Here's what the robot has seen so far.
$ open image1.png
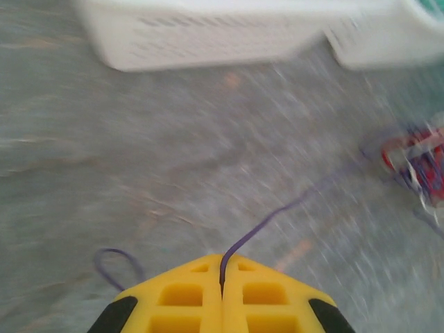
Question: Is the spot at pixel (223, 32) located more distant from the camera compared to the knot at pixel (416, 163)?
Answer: Nope

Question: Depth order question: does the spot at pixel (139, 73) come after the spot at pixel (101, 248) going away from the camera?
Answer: Yep

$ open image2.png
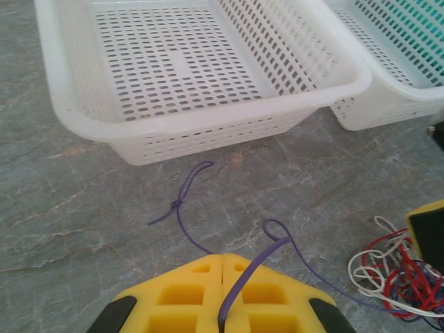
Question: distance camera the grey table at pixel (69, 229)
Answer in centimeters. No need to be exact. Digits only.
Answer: 23

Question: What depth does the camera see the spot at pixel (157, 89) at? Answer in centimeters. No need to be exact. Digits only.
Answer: 32

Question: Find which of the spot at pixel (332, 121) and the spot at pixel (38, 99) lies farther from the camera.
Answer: spot at pixel (332, 121)

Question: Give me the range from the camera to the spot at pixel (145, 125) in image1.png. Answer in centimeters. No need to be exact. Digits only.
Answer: 22

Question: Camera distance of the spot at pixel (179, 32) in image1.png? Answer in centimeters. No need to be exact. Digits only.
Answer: 18

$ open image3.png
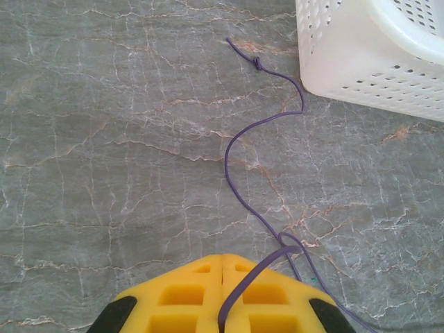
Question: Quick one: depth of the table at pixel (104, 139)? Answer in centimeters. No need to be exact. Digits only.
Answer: 17

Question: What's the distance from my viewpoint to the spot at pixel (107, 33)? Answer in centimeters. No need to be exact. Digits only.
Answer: 19

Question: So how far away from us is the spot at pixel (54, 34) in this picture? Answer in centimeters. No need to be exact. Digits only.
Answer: 18

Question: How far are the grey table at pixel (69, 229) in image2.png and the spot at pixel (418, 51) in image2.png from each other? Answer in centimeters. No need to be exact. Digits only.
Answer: 54

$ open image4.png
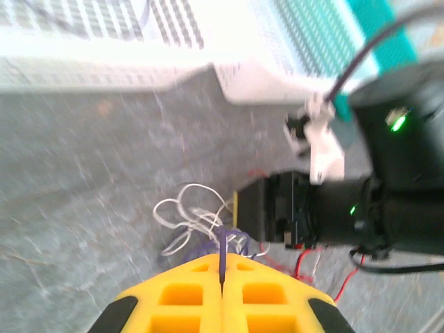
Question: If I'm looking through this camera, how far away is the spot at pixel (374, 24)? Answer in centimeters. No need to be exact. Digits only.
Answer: 62

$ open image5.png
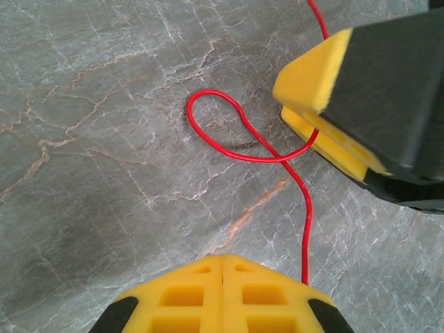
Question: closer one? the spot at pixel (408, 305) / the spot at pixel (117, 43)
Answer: spot at pixel (117, 43)

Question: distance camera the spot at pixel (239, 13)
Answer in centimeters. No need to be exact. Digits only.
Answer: 17

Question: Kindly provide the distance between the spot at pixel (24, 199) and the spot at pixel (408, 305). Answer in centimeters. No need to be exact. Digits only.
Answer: 28

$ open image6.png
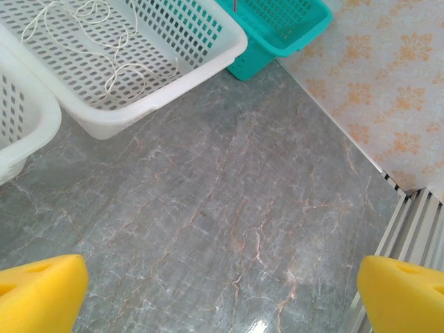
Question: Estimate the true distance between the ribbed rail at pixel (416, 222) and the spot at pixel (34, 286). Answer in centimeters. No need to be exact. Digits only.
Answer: 62

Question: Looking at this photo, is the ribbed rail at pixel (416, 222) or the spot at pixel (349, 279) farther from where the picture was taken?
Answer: ribbed rail at pixel (416, 222)

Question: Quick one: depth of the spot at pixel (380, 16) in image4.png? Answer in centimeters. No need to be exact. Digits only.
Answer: 61

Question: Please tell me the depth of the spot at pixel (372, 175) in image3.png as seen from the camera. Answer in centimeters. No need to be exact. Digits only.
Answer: 23

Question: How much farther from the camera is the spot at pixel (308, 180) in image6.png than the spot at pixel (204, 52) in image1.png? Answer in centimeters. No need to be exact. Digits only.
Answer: 22

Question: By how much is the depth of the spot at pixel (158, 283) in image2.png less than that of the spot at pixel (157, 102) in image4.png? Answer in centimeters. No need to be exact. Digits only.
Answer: 23

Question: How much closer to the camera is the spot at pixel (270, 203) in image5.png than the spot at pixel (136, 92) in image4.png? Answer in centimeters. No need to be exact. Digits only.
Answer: 12

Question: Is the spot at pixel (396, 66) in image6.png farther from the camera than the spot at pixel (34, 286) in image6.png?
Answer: Yep

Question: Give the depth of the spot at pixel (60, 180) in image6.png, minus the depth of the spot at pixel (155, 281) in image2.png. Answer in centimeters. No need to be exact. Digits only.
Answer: 22

